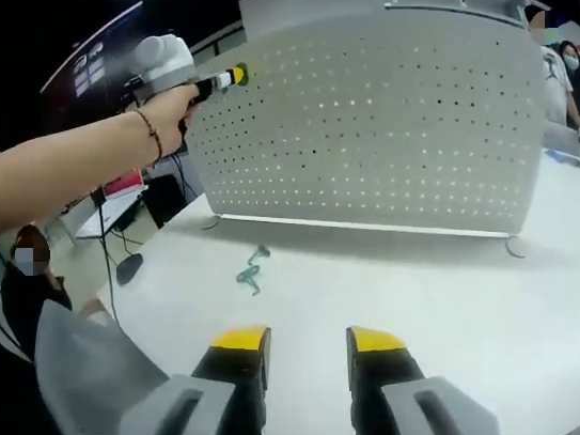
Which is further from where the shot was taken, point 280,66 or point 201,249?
point 201,249

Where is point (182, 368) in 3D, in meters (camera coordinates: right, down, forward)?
(-0.156, 0.209, 0.239)

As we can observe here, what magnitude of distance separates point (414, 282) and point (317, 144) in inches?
10.36

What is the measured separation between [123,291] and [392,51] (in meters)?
0.692

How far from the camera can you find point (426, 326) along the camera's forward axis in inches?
8.52

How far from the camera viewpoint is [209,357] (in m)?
0.068

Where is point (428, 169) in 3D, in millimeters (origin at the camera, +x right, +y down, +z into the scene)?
(212, -76, 295)

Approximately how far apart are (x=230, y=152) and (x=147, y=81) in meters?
0.267

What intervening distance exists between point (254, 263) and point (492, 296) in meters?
0.397

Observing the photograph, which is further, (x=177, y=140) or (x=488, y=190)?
(x=488, y=190)

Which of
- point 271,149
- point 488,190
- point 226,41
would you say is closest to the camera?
point 488,190

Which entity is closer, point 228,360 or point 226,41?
point 228,360

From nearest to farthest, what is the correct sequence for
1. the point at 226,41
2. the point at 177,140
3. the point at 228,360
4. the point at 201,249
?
the point at 228,360, the point at 177,140, the point at 201,249, the point at 226,41

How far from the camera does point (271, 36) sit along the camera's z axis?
0.898ft

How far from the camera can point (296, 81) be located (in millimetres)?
307

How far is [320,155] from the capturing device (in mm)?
366

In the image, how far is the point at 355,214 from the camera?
1.319 feet

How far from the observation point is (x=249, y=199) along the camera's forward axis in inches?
19.64

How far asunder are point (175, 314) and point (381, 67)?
0.500 metres

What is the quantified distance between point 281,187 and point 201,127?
0.739 feet

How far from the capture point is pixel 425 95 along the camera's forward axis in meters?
0.237

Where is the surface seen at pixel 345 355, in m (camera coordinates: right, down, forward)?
(0.062, 0.159, 0.221)

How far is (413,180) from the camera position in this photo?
31.7cm
